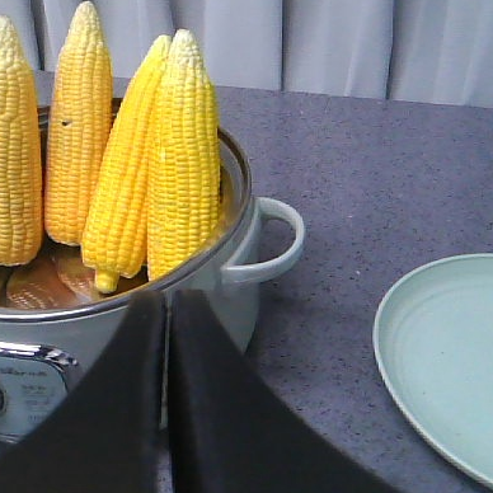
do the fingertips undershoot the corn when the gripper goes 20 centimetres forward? yep
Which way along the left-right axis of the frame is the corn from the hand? left
